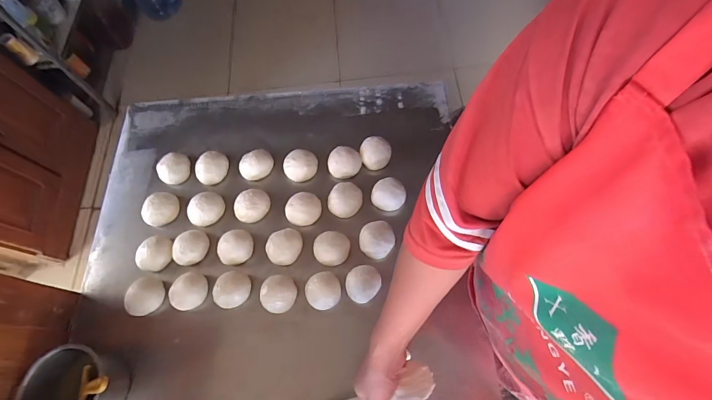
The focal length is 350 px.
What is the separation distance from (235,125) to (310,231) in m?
0.332

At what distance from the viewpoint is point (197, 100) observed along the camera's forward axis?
0.874 m

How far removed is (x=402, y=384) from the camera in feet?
1.620

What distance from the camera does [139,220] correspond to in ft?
2.493

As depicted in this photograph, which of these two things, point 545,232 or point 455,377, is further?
point 455,377

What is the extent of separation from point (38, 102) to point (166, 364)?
1.564 m

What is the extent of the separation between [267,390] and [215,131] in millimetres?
579

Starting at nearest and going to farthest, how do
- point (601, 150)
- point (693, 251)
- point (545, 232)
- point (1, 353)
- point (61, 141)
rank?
point (693, 251), point (601, 150), point (545, 232), point (1, 353), point (61, 141)

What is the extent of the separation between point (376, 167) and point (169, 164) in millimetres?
454

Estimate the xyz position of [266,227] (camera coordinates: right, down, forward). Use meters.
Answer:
(-0.188, 0.057, 0.728)

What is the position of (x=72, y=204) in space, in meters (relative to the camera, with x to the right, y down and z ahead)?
(-1.325, 0.022, 1.627)

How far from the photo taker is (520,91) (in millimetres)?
250

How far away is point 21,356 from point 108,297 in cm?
17.2

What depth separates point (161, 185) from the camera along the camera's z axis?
0.787 metres

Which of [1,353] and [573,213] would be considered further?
[1,353]

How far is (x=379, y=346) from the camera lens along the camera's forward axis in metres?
0.462

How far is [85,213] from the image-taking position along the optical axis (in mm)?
1666

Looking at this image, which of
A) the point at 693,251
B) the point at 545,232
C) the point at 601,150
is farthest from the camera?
the point at 545,232

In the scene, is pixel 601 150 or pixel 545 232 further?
pixel 545 232

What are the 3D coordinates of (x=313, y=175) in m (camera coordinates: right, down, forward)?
(-0.093, -0.055, 0.761)

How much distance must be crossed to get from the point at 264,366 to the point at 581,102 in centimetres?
60.8

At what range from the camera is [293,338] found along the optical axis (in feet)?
2.096

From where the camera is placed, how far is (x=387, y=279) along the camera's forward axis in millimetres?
693
